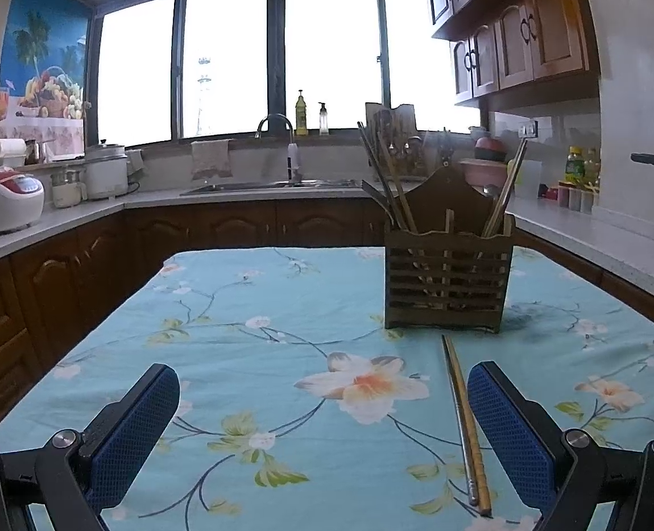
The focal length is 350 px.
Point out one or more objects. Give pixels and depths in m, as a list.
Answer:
- slatted wooden holder (448, 275): 0.369 m
- floral tablecloth (252, 335): 0.387 m

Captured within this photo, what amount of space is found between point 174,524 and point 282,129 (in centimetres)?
192.1

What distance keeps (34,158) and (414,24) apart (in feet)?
7.667

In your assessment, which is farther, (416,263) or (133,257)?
(133,257)

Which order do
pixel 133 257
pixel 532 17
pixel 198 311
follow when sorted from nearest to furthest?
1. pixel 198 311
2. pixel 532 17
3. pixel 133 257

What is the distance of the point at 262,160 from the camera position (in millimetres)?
1866

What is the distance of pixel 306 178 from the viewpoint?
6.185 feet

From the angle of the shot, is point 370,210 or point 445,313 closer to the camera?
point 445,313

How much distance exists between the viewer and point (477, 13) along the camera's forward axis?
1.227m

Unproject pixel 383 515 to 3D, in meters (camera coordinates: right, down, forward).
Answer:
(0.034, 0.148, 0.168)

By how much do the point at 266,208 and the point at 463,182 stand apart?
108.9 centimetres

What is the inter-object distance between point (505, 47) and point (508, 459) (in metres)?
1.617

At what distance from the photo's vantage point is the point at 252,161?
6.125 feet

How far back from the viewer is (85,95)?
176.3cm

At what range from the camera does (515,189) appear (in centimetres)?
128.1

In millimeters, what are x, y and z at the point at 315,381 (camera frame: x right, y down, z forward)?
(-10, 105, 305)

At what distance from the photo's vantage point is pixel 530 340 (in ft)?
1.144

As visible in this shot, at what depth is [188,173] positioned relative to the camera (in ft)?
6.173
